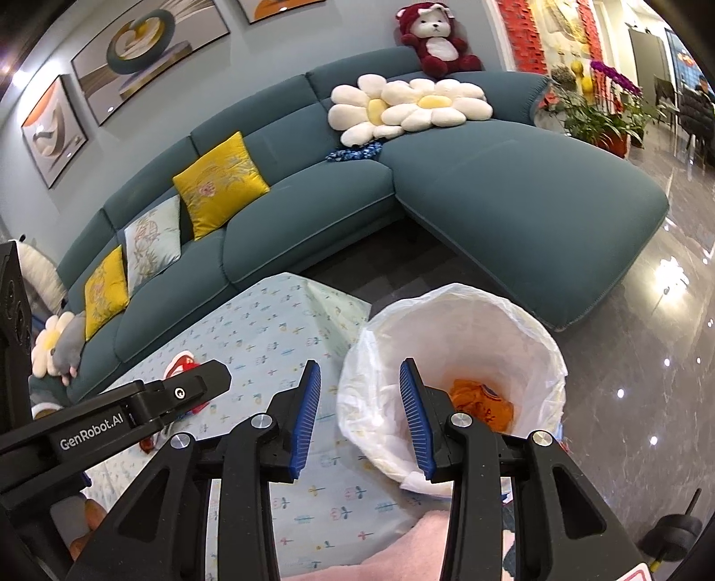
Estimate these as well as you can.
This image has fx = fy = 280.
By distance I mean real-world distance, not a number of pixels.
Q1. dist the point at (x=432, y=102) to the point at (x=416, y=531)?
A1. Approximately 1.476 meters

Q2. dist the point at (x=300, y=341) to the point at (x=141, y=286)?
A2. Approximately 1.149 meters

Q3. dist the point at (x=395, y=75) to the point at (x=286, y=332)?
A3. Approximately 1.588 meters

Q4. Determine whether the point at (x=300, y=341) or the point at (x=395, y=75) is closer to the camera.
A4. The point at (x=300, y=341)

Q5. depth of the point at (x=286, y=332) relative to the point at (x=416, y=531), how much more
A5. Approximately 0.264 meters

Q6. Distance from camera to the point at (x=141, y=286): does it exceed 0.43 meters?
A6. Yes

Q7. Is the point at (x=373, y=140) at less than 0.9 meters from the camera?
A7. No

